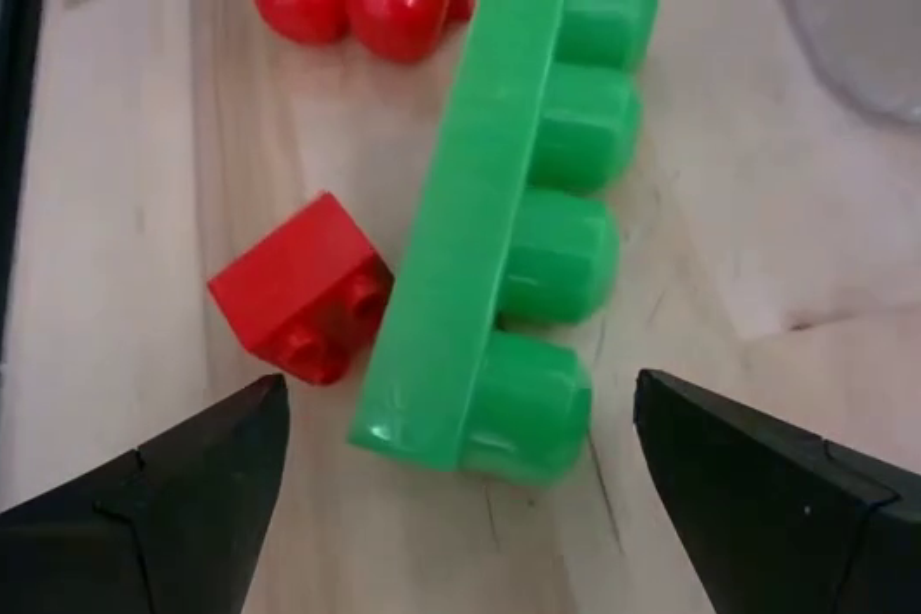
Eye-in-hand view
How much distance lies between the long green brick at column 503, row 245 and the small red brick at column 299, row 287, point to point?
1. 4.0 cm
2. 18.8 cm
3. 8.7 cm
1
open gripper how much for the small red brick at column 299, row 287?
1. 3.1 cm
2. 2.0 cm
1
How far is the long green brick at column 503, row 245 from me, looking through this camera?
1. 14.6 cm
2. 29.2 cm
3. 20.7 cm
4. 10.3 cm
4
